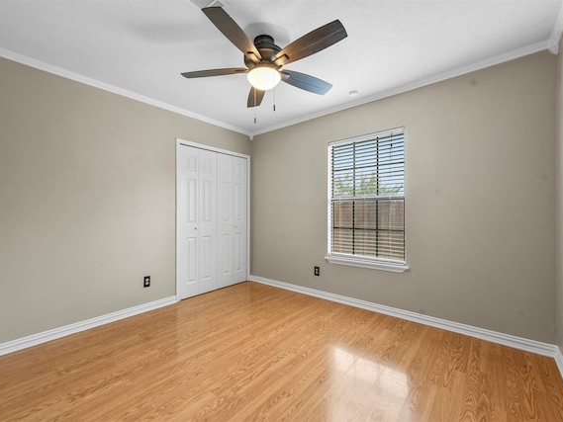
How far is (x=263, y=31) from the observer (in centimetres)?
204

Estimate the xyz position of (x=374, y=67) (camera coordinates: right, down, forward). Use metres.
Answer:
(0.89, -1.39, 2.63)

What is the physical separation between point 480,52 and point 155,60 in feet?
9.51

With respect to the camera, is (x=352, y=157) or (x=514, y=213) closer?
(x=514, y=213)

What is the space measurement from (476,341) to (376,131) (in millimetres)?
2355

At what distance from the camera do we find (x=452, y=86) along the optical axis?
9.04ft

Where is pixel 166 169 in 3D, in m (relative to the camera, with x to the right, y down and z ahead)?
(-1.49, -0.54, 3.39)

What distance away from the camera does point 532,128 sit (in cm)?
238

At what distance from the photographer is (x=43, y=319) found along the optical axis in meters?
2.39

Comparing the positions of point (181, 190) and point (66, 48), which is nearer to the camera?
point (66, 48)

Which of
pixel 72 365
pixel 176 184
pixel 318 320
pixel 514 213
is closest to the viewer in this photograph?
pixel 72 365

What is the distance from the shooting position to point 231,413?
1589 mm

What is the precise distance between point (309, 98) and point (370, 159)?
1.06m

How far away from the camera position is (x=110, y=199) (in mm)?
2860

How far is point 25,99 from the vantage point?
2.30 meters

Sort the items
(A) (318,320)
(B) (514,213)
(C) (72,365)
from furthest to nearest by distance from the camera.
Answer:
1. (A) (318,320)
2. (B) (514,213)
3. (C) (72,365)

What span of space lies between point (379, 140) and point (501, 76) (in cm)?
118

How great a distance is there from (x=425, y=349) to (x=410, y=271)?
85 cm

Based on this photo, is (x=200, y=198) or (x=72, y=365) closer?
(x=72, y=365)

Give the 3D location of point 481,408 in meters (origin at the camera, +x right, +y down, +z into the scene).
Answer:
(1.21, 1.21, 1.69)

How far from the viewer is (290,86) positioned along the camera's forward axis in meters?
2.96

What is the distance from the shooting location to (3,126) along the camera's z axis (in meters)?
2.19

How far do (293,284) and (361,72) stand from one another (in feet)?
9.48
